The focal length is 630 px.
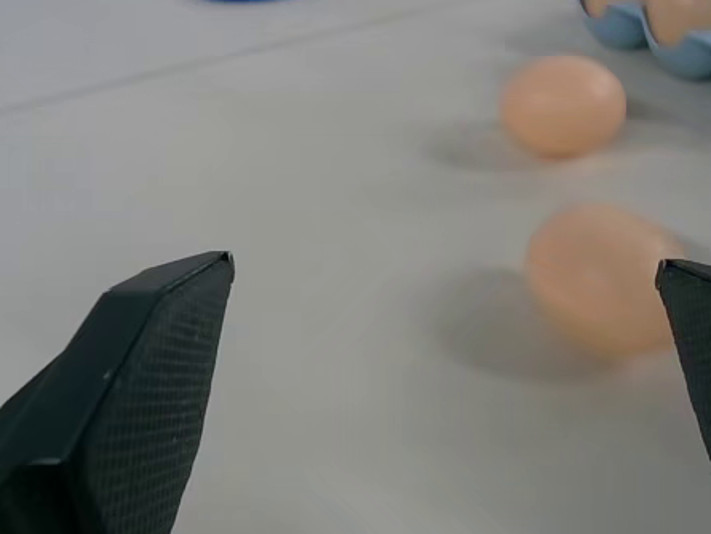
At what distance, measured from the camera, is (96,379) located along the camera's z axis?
6.5cm

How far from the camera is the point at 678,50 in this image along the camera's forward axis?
0.262 meters

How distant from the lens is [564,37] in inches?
12.91

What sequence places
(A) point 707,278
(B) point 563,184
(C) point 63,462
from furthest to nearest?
(B) point 563,184 → (A) point 707,278 → (C) point 63,462

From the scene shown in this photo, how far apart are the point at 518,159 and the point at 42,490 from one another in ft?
0.722

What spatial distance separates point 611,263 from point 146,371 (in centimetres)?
12.1

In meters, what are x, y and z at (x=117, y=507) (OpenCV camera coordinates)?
(-0.024, 0.024, 0.066)

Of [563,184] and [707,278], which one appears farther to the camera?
[563,184]

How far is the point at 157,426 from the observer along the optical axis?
0.074m

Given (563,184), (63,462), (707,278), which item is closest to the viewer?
(63,462)

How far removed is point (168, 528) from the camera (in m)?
0.078

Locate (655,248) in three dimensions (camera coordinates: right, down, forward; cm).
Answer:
(7.6, -0.5, 15.4)

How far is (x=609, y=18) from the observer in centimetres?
29.2

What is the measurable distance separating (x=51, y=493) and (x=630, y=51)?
1.079 feet

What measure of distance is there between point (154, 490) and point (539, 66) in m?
0.210

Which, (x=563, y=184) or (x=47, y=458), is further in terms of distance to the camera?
(x=563, y=184)

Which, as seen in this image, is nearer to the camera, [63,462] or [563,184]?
[63,462]

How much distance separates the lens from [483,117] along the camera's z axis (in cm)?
27.4

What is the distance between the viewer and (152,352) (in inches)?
2.85

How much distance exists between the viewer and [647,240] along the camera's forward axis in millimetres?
156

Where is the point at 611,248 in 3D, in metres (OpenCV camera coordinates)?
(0.065, -0.005, 0.156)

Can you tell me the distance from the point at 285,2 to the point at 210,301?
373 millimetres

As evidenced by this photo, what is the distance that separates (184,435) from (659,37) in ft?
0.908
